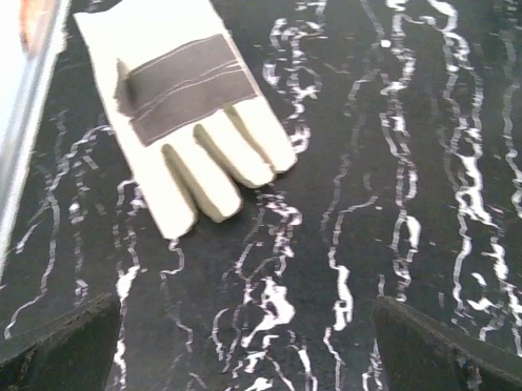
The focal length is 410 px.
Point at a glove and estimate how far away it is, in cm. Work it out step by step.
Position in the image: (194, 121)
Endpoints: (115, 133), (247, 70)
Span in the image = √((247 − 115)² + (133 − 70)²) = 146 px
Real span ≈ 13.4 cm
Distance from the camera = focal length × real span / span in the image = 410 × 13.4 / 146 = 37.6 cm
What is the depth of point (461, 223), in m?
0.34
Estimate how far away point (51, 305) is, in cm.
34.0
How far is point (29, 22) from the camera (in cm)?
46.4
